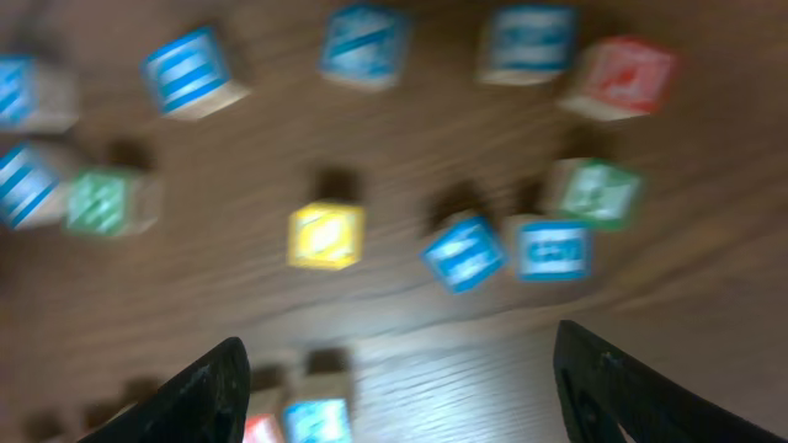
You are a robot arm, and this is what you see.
1. Lateral offset direction of the yellow cube relative to the TCP: left or right?
With respect to the fingers, the yellow cube is located on the left.
2. how far forward along the gripper's axis is the yellow cube relative to the finger tips
The forward distance from the fingertips along the gripper's axis to the yellow cube is 4.6 inches.
